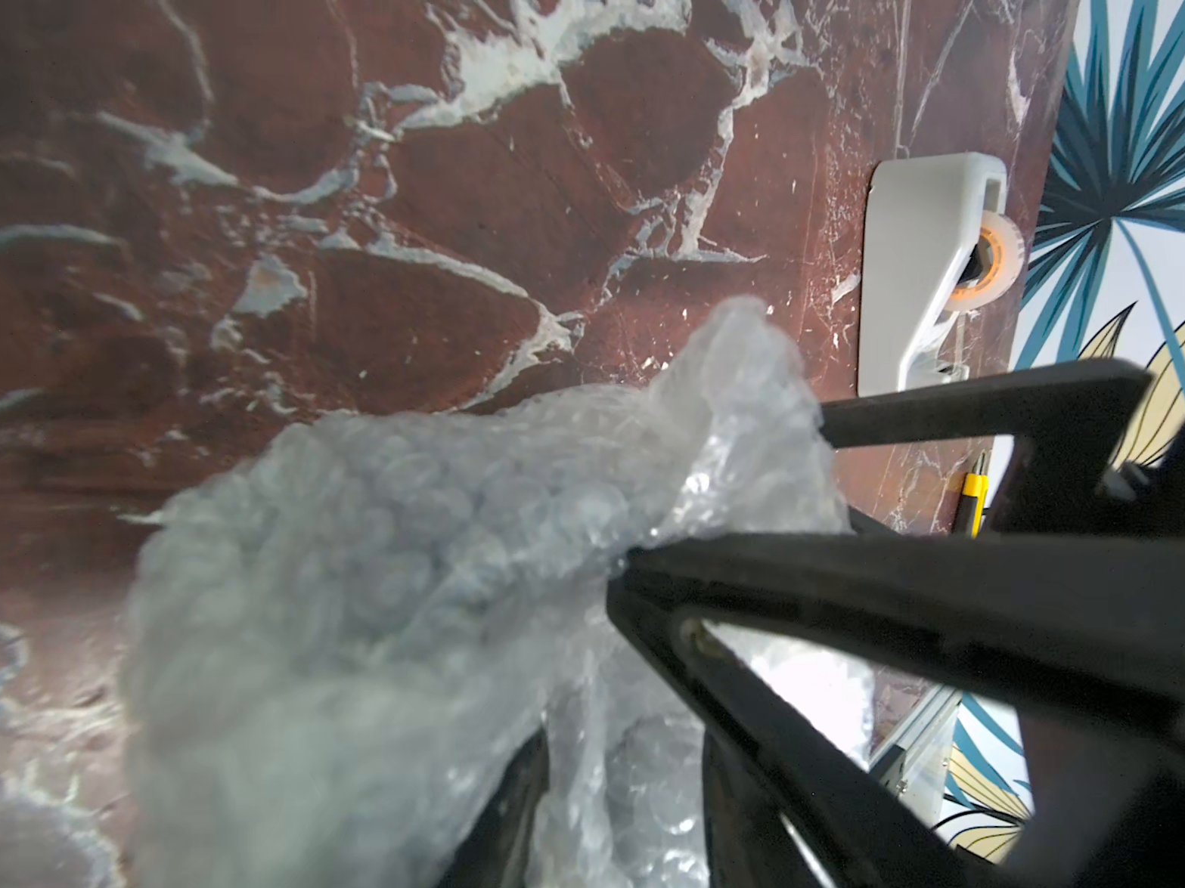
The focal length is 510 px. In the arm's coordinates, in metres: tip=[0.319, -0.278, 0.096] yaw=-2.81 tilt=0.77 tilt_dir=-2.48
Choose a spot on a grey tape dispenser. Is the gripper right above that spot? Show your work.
Grey tape dispenser: at (919, 274)
Going straight down, the gripper lands at: (444, 585)
Error right in the image ≈ 0.247 m
Error up in the image ≈ 0.091 m
Image right, in the arm's axes = (cos(yaw), sin(yaw)) = (cos(-2.81), sin(-2.81)) = (-0.946, -0.326)
Image up, in the arm's axes = (-sin(yaw), cos(yaw)) = (0.326, -0.946)
Move = error right × image right + error up × image up = 0.247 × (-0.946, -0.326) + 0.091 × (0.326, -0.946) = (-0.204, -0.167) m
Target = tip + move = (0.319, -0.278) + (-0.204, -0.167) = (0.115, -0.445) m
Distance to move = √((-0.204)² + (-0.167)²) = 0.264 m
Lined up (within 0.02 m)? 0.264 ≥ 0.02, so no
